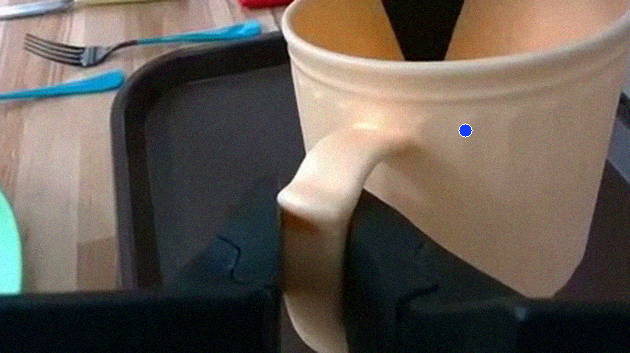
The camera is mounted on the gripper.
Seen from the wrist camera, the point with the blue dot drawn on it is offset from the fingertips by 2.9 centimeters to the right.
